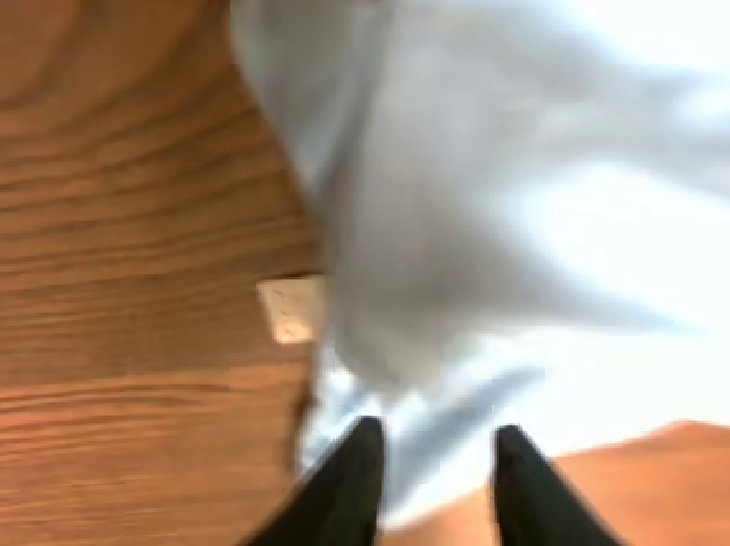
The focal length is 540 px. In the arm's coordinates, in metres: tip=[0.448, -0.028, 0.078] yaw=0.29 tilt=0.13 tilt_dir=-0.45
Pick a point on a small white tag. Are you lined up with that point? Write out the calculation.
Small white tag: pixel (289, 309)
Spot straight below the gripper: (414, 226)
Gap right in the image ~ -0.042 m
Gap up in the image ~ -0.030 m
Image right, in the arm's axes = (cos(yaw), sin(yaw)) = (cos(0.29), sin(0.29)) = (0.958, 0.286)
Image up, in the arm's axes = (-sin(yaw), cos(yaw)) = (-0.286, 0.958)
Move = gap right * image right + gap up * image up = -0.042 * (0.958, 0.286) + (-0.030) * (-0.286, 0.958) = (-0.032, -0.041) m
New position = tip + move = (0.448, -0.028) + (-0.032, -0.041) = (0.416, -0.069) m
Distance to move = sqrt((-0.032)**2 + (-0.041)**2) = 0.052 m
Lined up (within 0.02 m)? 0.052 >= 0.02, so no
